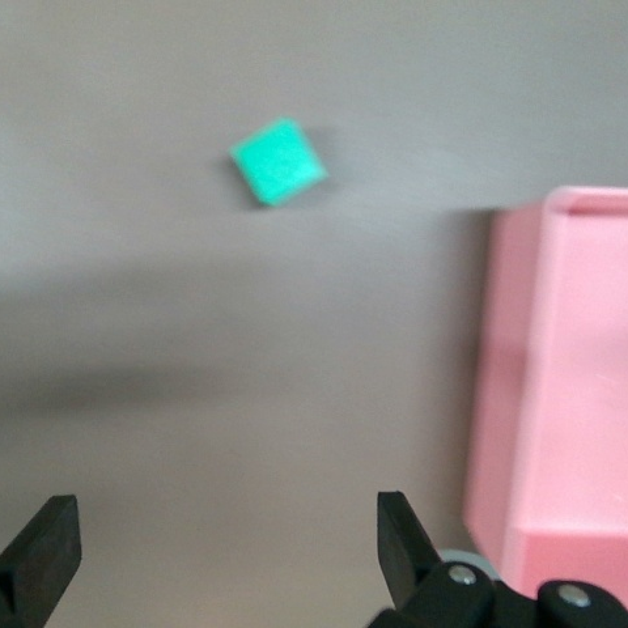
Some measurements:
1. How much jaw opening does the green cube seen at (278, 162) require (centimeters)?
5 cm
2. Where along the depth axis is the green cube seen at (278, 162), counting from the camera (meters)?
0.38 m
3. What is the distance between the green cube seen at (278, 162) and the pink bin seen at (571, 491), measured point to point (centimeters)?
41 cm
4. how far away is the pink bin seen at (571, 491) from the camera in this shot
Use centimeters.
48 cm
